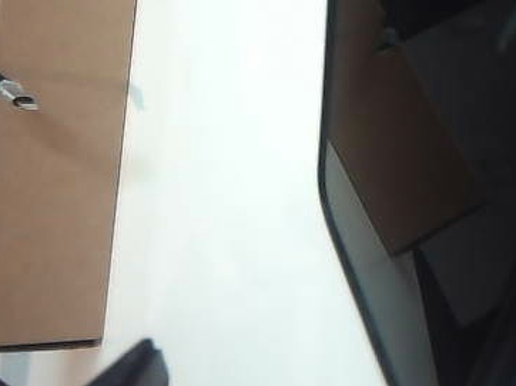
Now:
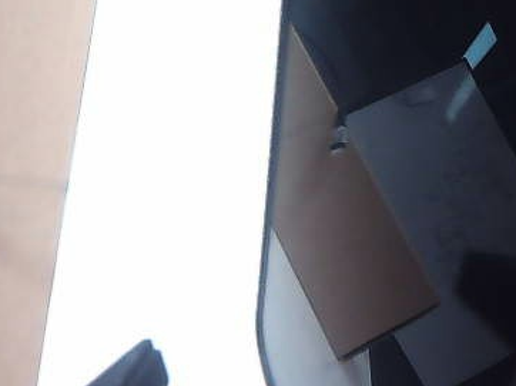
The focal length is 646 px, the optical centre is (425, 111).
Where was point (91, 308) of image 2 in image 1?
[158, 192]
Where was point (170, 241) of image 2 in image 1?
[230, 118]
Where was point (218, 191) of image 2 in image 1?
[275, 64]
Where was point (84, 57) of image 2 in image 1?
out of view
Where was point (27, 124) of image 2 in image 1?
[87, 26]
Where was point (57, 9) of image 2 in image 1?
out of view
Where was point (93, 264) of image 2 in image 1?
[157, 153]
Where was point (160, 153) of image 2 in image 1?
[216, 39]
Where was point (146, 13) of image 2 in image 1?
out of view
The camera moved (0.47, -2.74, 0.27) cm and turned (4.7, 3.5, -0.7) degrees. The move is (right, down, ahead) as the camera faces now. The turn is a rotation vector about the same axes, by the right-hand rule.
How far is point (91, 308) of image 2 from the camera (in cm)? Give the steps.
In image 1: (158, 192)
Lens distortion: small
With the camera's turn undone = (158, 192) rotated by (-4.7, -3.5, 0.7) degrees = (105, 246)
Parallax in y = 246 - 308 = -62 px
Pixels from centre = 246 - 111 = 135 px
Depth = (focal length × move down - pixels from centre × move ahead) / parallax = (646 × (-2.74) - 135 × 0.27) / (-62) = (-1770.04 - 36.45) / (-62) = -1806.49 / (-62) = 29.1 cm
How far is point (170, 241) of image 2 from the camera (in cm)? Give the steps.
In image 1: (230, 118)
Lens distortion: small
With the camera's turn undone = (230, 118) rotated by (-4.7, -3.5, 0.7) degrees = (185, 169)
Parallax in y = 169 - 241 = -72 px
Pixels from centre = 169 - 111 = 58 px
Depth = (focal length × move down - pixels from centre × move ahead) / parallax = (646 × (-2.74) - 58 × 0.27) / (-72) = (-1770.04 - 15.66) / (-72) = -1785.7 / (-72) = 24.8 cm
